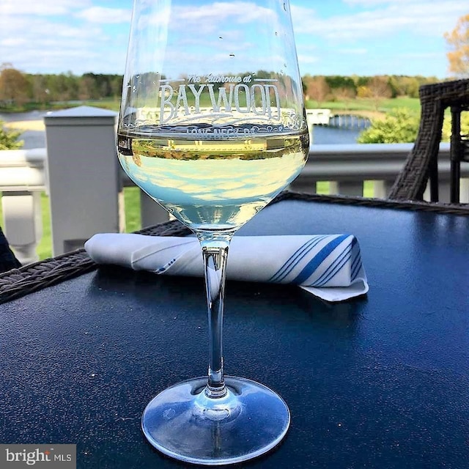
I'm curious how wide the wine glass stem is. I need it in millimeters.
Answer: 9
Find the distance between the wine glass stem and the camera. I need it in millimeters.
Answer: 508
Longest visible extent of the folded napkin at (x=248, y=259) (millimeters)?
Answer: 202
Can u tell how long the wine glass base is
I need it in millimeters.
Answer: 86
